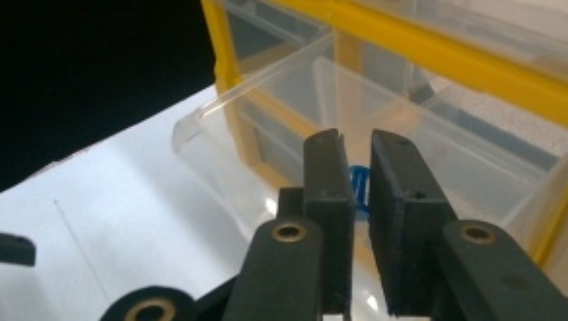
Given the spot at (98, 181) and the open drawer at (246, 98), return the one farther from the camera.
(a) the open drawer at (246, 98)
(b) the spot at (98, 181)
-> (b) the spot at (98, 181)
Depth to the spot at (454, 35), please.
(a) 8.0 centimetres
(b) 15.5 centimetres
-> (b) 15.5 centimetres
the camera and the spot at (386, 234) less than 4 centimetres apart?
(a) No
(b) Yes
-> (a) No
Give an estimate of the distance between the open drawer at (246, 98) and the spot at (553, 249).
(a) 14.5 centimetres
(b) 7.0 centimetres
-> (a) 14.5 centimetres
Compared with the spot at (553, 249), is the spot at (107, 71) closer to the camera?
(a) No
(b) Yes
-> (a) No
